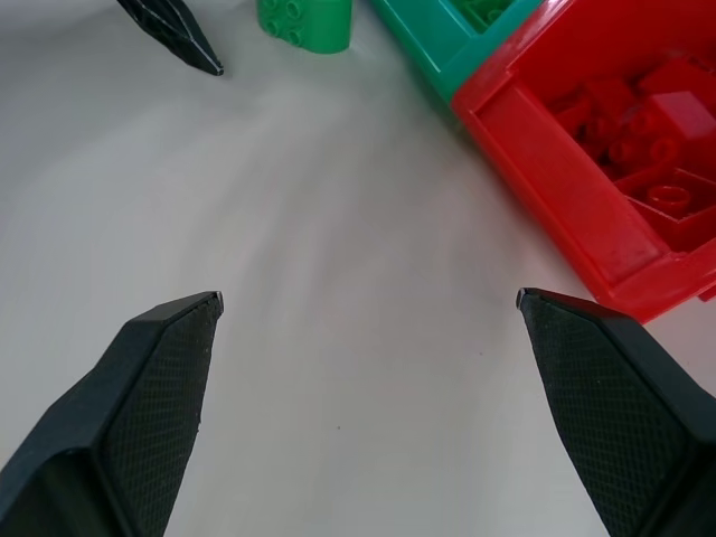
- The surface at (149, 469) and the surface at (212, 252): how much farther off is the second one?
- about 11.8 cm
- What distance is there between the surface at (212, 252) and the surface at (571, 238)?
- about 14.1 cm
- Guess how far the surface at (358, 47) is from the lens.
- about 25.0 cm
